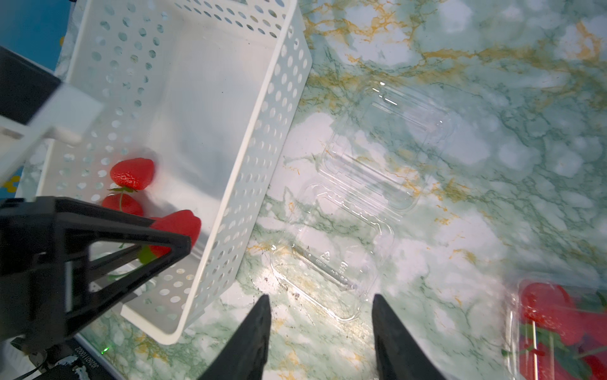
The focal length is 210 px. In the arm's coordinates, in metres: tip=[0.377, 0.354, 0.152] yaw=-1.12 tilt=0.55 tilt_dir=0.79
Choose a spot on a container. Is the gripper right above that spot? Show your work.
Container: at (334, 248)
Going straight down, the gripper lands at: (341, 242)
Gap right in the image ≈ -0.009 m
Gap up in the image ≈ -0.007 m
Image right, in the arm's axes = (cos(yaw), sin(yaw)) = (cos(-1.12), sin(-1.12)) = (0.436, -0.900)
Image up, in the arm's axes = (-sin(yaw), cos(yaw)) = (0.900, 0.436)
Move = gap right × image right + gap up × image up = -0.009 × (0.436, -0.900) + (-0.007) × (0.900, 0.436) = (-0.010, 0.005) m
Target = tip + move = (0.377, 0.354) + (-0.010, 0.005) = (0.367, 0.359) m
Distance to move = √((-0.010)² + 0.005²) = 0.011 m
Lined up (within 0.02 m)? 0.011 < 0.02, so yes
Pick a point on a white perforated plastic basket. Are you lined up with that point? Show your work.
White perforated plastic basket: at (197, 72)
Going straight down, the gripper lands at: (341, 242)
Gap right in the image ≈ -0.188 m
Gap up in the image ≈ 0.195 m
Image right, in the arm's axes = (cos(yaw), sin(yaw)) = (cos(-1.12), sin(-1.12)) = (0.436, -0.900)
Image up, in the arm's axes = (-sin(yaw), cos(yaw)) = (0.900, 0.436)
Move = gap right × image right + gap up × image up = -0.188 × (0.436, -0.900) + 0.195 × (0.900, 0.436) = (0.094, 0.254) m
Target = tip + move = (0.377, 0.354) + (0.094, 0.254) = (0.471, 0.608) m
Distance to move = √(0.094² + 0.254²) = 0.271 m
Lined up (within 0.02 m)? 0.271 ≥ 0.02, so no
